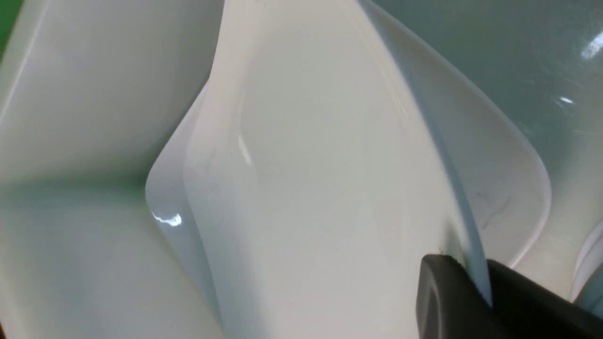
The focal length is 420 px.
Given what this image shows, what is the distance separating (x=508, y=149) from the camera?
23.6 cm

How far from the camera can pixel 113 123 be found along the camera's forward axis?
0.306 metres

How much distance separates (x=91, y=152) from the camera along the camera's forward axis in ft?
1.024

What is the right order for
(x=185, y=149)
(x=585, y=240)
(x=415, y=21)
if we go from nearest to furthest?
(x=585, y=240), (x=415, y=21), (x=185, y=149)

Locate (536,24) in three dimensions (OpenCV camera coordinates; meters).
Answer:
(0.124, -0.080, 0.229)

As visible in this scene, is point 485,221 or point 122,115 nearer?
point 485,221

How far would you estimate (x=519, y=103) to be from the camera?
233mm

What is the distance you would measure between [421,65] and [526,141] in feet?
0.245

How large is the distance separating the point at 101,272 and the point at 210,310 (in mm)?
80

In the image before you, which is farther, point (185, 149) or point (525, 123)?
point (185, 149)

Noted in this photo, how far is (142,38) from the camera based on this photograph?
0.273m

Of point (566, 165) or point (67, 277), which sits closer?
point (566, 165)

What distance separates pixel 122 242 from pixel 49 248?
5.0 centimetres

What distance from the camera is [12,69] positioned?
254 mm

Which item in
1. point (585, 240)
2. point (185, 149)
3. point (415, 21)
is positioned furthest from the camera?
point (185, 149)

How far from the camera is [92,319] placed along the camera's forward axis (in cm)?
27.0

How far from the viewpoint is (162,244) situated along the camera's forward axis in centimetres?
34.1

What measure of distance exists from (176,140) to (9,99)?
111 mm

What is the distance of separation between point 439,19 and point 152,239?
262 millimetres

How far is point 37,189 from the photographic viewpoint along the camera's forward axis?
0.994 feet

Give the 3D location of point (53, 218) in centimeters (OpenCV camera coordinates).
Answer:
(-17.6, 3.1, 30.1)

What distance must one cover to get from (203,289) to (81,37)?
18.8 centimetres

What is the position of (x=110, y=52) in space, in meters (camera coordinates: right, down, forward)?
(-0.120, -0.076, 0.266)
